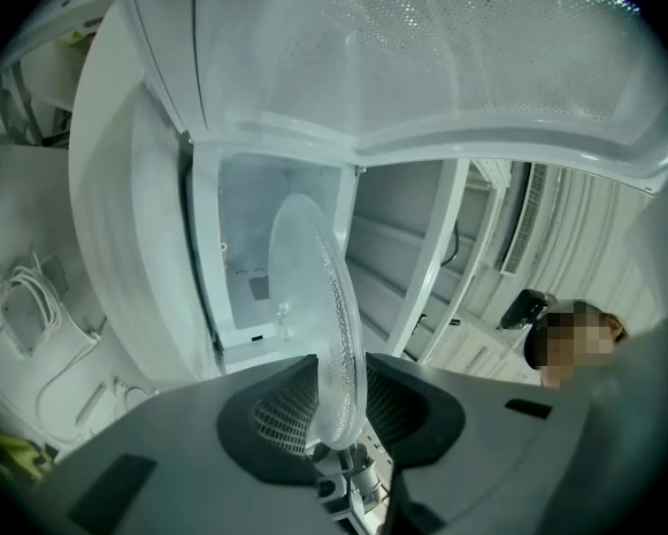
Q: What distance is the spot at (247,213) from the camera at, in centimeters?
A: 43.4 cm
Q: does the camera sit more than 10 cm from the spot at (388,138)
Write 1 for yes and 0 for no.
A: 1
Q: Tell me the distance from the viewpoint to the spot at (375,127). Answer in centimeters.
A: 13.3 cm
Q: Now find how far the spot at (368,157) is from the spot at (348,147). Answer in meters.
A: 0.027 m
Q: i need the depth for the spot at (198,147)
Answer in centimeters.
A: 14.1 cm
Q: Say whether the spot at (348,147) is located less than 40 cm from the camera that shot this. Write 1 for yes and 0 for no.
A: 1
